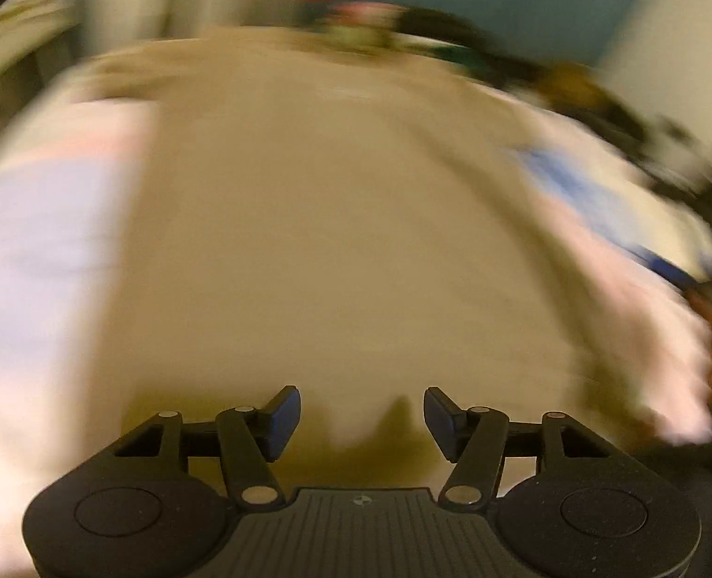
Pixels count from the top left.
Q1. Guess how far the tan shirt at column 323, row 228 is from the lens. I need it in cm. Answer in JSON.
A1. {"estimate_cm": 25.1}

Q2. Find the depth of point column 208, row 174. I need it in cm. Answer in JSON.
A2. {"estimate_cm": 25.4}

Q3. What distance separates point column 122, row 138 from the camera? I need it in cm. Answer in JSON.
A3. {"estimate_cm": 26.5}

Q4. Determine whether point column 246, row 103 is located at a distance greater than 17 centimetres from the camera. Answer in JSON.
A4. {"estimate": true}

